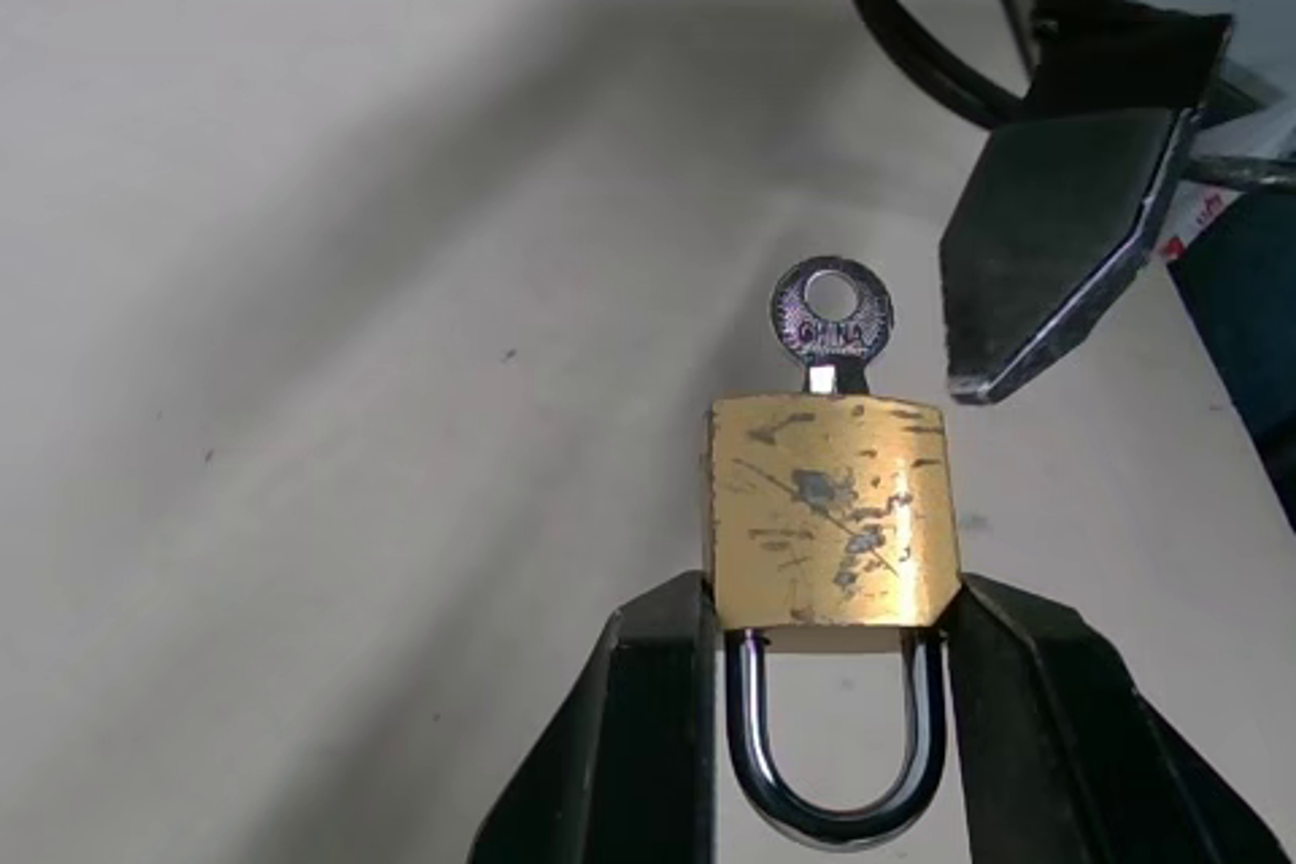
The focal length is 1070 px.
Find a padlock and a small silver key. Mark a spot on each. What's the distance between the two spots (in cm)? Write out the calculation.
Padlock: pixel (832, 514), depth: about 9.0 cm
Small silver key: pixel (832, 349), depth: about 10.4 cm
Gap across the image: about 1.6 cm
Depth gap = 10.4 - 9.0 = 1.4 cm
Distance = sqrt(gap across the image^2 + depth gap^2) = sqrt(1.6^2 + 1.4^2) = 2.1 cm
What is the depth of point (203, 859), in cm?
12.5
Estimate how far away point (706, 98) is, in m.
0.258
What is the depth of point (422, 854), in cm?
13.7
